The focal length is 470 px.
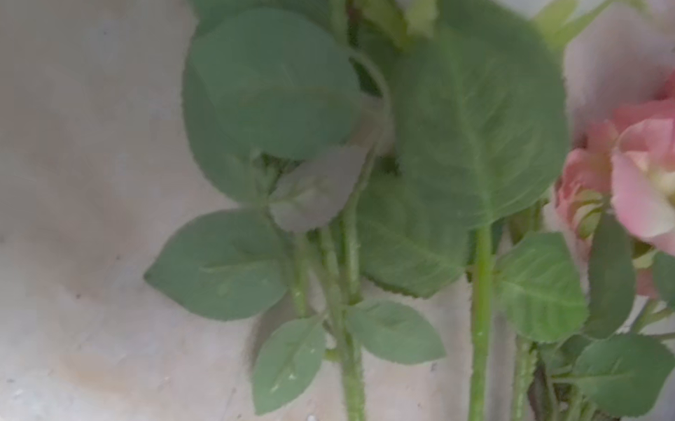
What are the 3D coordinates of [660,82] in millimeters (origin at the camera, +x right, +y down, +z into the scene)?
(139, -51, 216)

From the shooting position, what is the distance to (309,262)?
13.9cm

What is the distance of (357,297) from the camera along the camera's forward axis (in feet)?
0.476

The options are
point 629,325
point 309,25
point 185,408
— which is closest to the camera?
point 309,25

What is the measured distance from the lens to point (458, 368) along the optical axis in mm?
190

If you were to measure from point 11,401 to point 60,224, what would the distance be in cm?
4.6

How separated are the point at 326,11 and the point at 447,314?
11.5cm

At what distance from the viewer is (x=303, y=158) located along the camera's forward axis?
114 millimetres

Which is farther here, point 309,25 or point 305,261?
point 305,261

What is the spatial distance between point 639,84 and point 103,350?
0.226 metres

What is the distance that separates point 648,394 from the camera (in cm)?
17.8

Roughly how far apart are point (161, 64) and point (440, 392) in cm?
15.1

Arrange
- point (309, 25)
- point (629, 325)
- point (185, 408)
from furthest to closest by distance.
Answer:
point (629, 325), point (185, 408), point (309, 25)

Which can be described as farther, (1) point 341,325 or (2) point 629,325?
(2) point 629,325

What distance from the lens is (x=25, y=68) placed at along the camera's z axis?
10.7cm

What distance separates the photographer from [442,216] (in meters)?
0.128

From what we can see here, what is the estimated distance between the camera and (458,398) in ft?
0.633

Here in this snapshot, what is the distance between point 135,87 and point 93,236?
0.038 metres

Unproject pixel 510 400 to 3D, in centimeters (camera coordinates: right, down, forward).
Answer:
(7.5, 7.9, 20.7)

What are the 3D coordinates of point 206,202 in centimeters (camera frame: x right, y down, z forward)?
(-3.7, -0.2, 13.2)

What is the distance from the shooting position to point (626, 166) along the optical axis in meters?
0.160

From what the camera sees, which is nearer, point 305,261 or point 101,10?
point 101,10

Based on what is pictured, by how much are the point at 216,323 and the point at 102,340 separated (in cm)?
3.2
